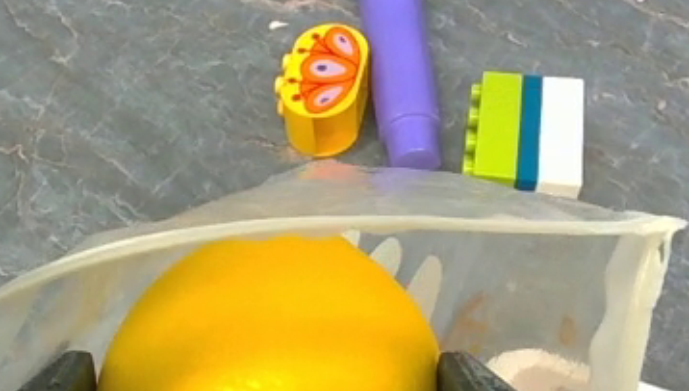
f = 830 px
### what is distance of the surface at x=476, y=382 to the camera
124 millimetres

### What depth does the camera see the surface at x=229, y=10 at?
498 millimetres

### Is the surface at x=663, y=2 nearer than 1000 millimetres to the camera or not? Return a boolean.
True

